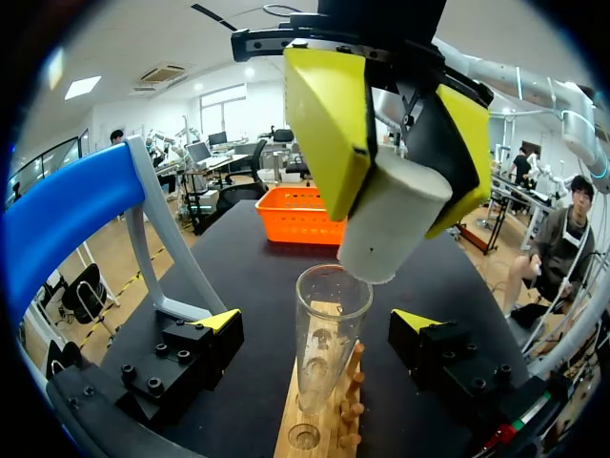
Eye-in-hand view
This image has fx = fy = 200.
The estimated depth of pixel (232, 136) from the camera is 189 inches.
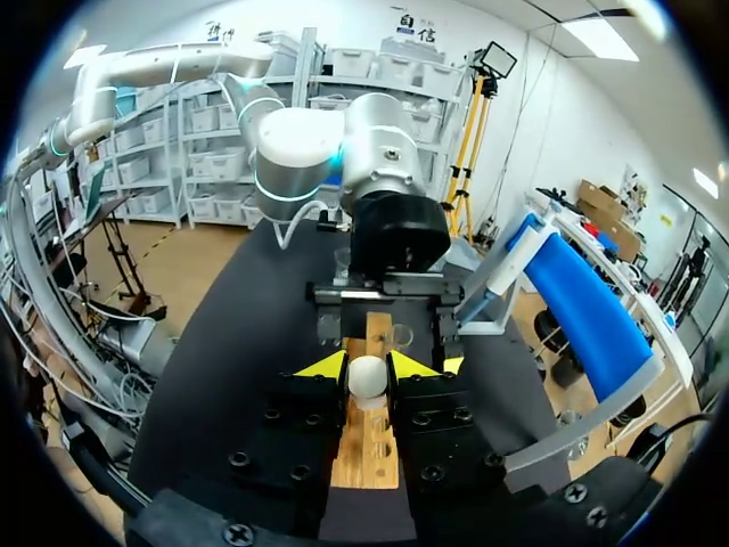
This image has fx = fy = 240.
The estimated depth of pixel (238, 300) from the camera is 17 inches.
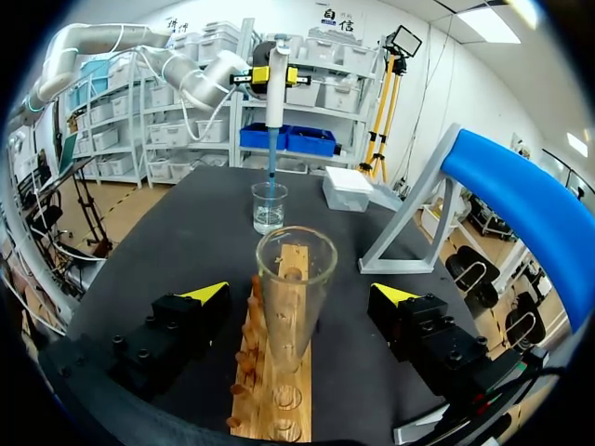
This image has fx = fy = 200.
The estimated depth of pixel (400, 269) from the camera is 12 inches.
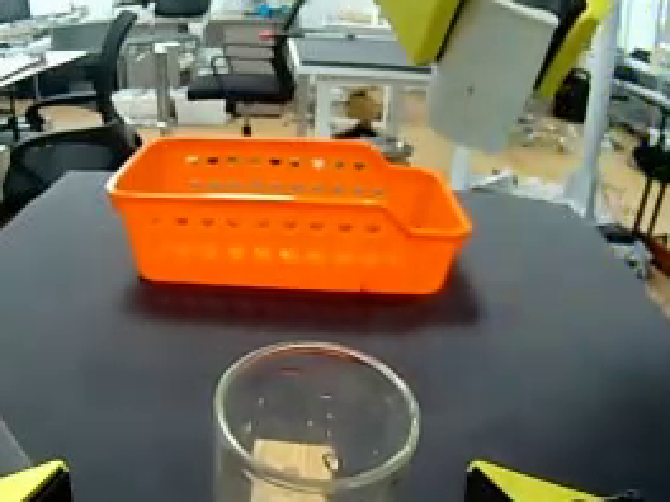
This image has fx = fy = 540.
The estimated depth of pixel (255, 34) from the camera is 135 inches.
